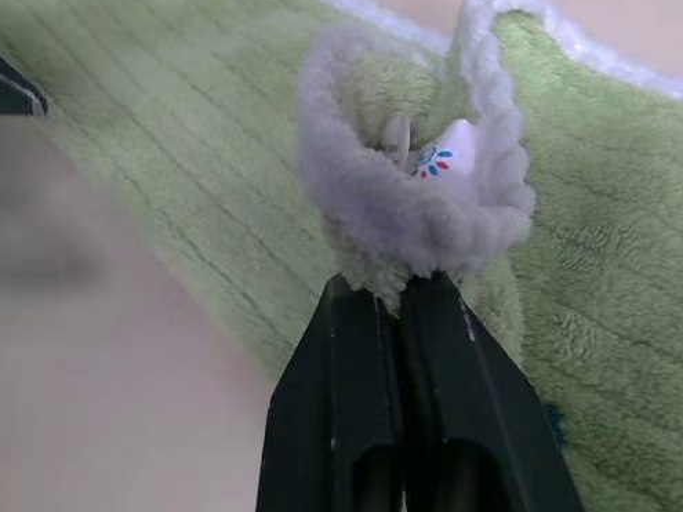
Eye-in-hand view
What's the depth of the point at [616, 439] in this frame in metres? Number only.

0.09

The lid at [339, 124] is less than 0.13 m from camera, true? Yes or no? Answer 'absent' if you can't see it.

absent

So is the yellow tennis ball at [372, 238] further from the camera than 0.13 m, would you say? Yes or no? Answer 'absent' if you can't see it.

absent

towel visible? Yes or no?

Yes.

